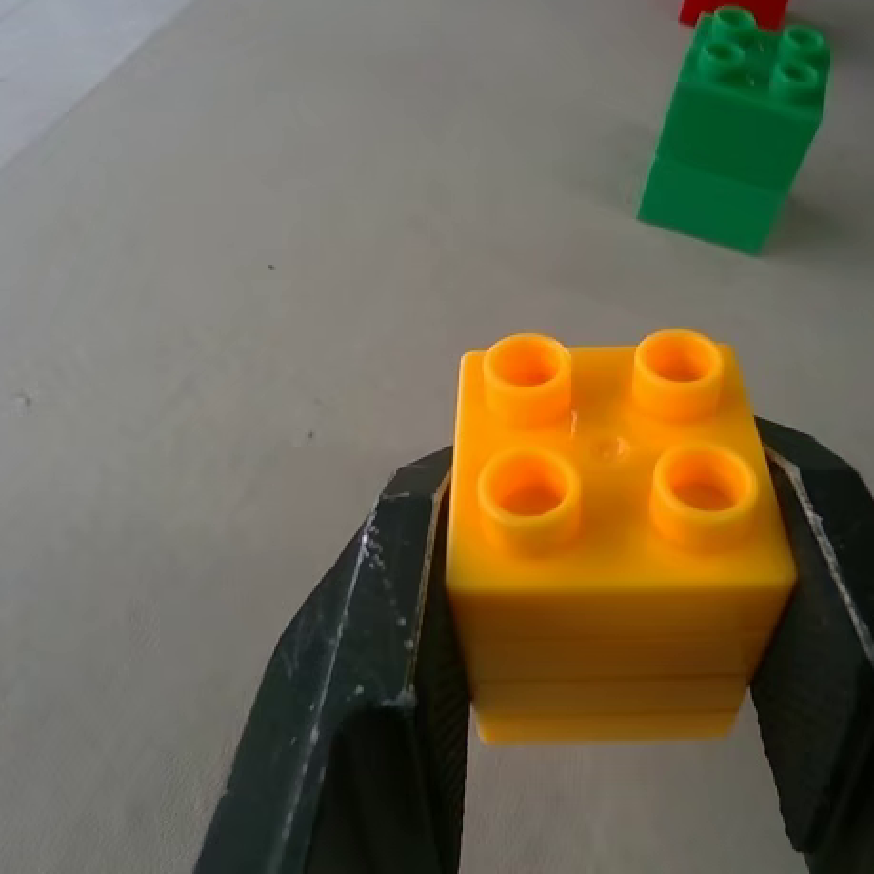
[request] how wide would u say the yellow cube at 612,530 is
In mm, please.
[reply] 32 millimeters
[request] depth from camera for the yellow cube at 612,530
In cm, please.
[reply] 7.0 centimeters
